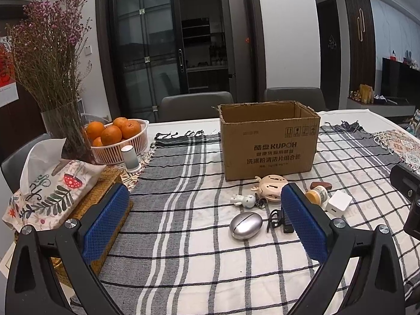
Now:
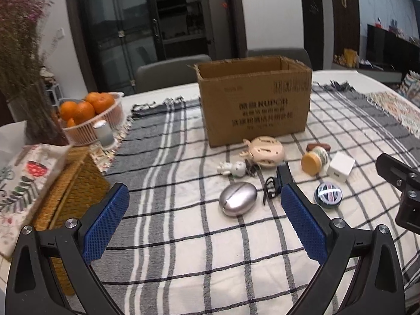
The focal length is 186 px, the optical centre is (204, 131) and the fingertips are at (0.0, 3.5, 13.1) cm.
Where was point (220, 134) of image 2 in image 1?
[235, 170]
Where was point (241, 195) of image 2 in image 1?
[249, 223]
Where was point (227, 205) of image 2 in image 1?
[236, 230]
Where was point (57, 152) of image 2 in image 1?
[92, 170]
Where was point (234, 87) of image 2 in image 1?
[251, 131]
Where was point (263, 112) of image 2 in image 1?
[274, 153]
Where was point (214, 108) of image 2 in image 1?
[232, 148]
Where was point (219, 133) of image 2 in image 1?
[235, 169]
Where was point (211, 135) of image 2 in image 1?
[228, 170]
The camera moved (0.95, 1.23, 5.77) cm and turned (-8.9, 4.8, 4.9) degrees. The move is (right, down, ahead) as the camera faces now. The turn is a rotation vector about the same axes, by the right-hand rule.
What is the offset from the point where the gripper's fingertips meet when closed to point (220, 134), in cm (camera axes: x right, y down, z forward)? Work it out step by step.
In image 1: (235, 170)
Lens distortion: small
Without the rotation = (235, 170) rotated by (8.9, -4.8, -4.9) degrees = (221, 138)
Disparity in y = 138 − 134 = 4 px, too small to triangulate
Estimated depth ≈ 37.7 cm
Right of the camera = (x − centre x) × depth ÷ focal length = (220 − 204) × 37.7 ÷ 186 = 3.2 cm
Down from the camera = (y − centre y) × depth ÷ focal length = (134 − 131) × 37.7 ÷ 186 = 0.6 cm
Offset = (right, down, depth) − fingertips = (3.2, 0.6, 37.7) − (0.0, 3.5, 13.1) = (3.2, -2.9, 24.6) cm
Would closing now pinch that exact spot? no
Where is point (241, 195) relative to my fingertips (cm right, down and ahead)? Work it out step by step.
In image 1: (249, 223)
Lens distortion: too large to triangulate
Estimated depth ≈ 25.3 cm
Right of the camera ≈ 5.3 cm
Down from the camera ≈ 9.2 cm
Offset = (right, down, depth) − fingertips = (5.3, 9.2, 25.3) − (0.0, 3.5, 13.1) = (5.3, 5.7, 12.2) cm
Would closing now pinch that exact spot? no
